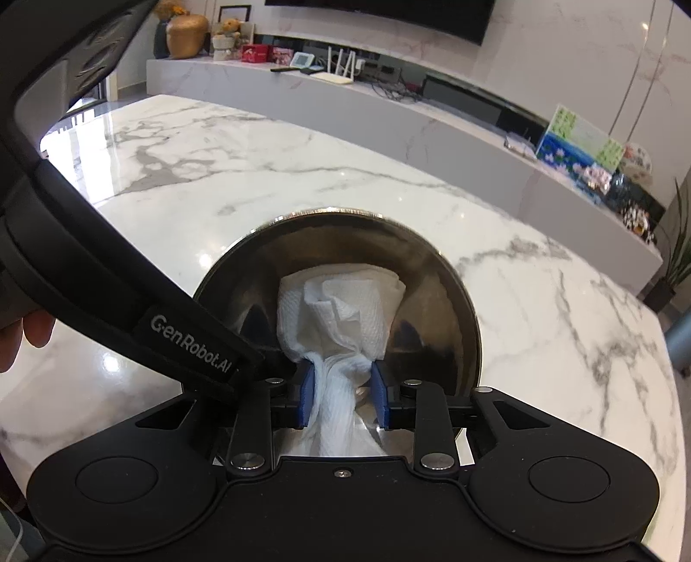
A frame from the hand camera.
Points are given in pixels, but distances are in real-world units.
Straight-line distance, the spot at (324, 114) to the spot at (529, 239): one hundred twenty-seven centimetres.
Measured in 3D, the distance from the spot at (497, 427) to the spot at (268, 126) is fifty-four centimetres.
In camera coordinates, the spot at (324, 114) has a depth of one hundred thirty-six centimetres.
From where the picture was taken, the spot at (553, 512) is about four centimetres away.
